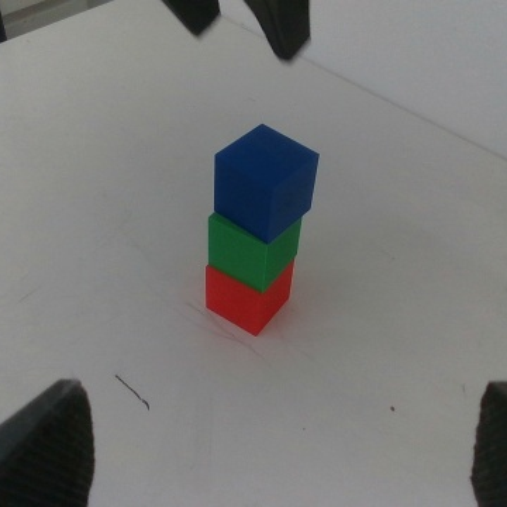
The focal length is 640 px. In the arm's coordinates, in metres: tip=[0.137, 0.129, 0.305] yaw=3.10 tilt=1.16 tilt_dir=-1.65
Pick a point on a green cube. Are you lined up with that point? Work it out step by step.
Green cube: pixel (251, 259)
Spot straight below the gripper: below the image
Offset right in the image ≈ 0.007 m
Offset up in the image ≈ 0.260 m
Image right, in the arm's axes = (cos(yaw), sin(yaw)) = (cos(3.10), sin(3.10)) = (-0.999, 0.042)
Image up, in the arm's axes = (-sin(yaw), cos(yaw)) = (-0.042, -0.999)
Move = offset right * image right + offset up * image up = 0.007 * (-0.999, 0.042) + 0.260 * (-0.042, -0.999) = (-0.018, -0.259) m
Goal = tip + move = (0.137, 0.129) + (-0.018, -0.259) = (0.119, -0.130) m
Length of the move = sqrt((-0.018)^2 + (-0.259)^2) = 0.260 m
Lined up (within 0.02 m)? 0.260 >= 0.02, so no
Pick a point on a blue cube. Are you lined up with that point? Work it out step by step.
Blue cube: pixel (264, 164)
Spot straight below the gripper: below the image
Offset right in the image ≈ 0.011 m
Offset up in the image ≈ 0.276 m
Image right, in the arm's axes = (cos(yaw), sin(yaw)) = (cos(3.10), sin(3.10)) = (-0.999, 0.042)
Image up, in the arm's axes = (-sin(yaw), cos(yaw)) = (-0.042, -0.999)
Move = offset right * image right + offset up * image up = 0.011 * (-0.999, 0.042) + 0.276 * (-0.042, -0.999) = (-0.023, -0.275) m
Goal = tip + move = (0.137, 0.129) + (-0.023, -0.275) = (0.114, -0.146) m
Length of the move = sqrt((-0.023)^2 + (-0.275)^2) = 0.276 m
Lined up (within 0.02 m)? 0.276 >= 0.02, so no
